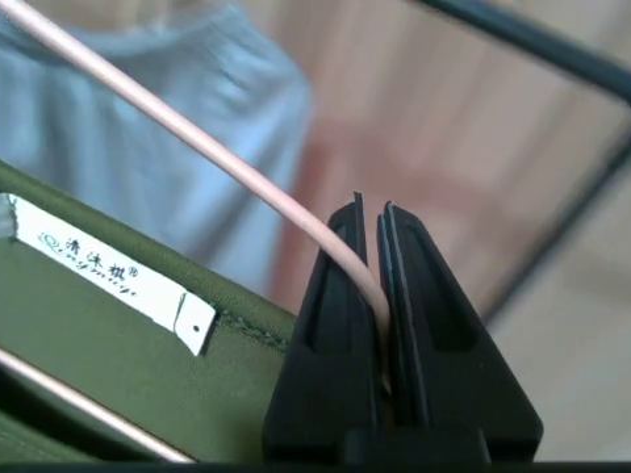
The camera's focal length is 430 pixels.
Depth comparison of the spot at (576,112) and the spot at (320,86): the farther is the spot at (320,86).
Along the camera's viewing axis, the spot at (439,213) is 0.70 m out.
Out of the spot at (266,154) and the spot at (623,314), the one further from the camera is the spot at (623,314).
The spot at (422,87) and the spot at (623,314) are 0.56 m apart.
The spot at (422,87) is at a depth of 0.58 m.
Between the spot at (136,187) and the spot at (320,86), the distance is 0.29 m.
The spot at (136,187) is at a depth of 0.54 m.
